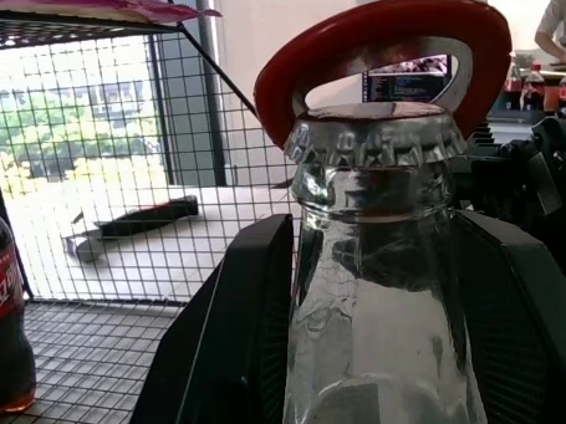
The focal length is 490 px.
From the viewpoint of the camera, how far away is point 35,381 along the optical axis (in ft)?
1.00

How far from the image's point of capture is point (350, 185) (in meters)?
0.08

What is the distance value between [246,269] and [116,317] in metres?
0.33

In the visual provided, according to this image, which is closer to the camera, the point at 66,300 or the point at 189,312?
the point at 189,312

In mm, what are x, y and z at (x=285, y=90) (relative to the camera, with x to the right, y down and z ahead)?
(1, -21, 84)

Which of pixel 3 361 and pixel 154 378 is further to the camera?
pixel 3 361

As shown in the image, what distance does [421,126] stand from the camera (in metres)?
0.08

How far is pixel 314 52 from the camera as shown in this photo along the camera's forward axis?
79 mm

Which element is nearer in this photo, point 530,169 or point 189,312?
point 189,312

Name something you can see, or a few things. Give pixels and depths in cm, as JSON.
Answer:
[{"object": "crimped metal cap", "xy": [375, 139], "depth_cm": 7.8}]

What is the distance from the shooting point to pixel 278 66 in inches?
3.23

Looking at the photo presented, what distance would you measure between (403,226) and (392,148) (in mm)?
15

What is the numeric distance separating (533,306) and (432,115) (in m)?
0.03

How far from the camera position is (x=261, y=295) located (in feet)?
0.24

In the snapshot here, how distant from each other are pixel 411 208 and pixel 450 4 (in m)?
0.03

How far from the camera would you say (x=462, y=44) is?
0.08 m

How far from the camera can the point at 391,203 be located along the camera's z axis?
84 millimetres

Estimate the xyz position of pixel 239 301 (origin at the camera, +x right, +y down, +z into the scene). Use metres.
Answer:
(-0.006, 0.013, 0.072)
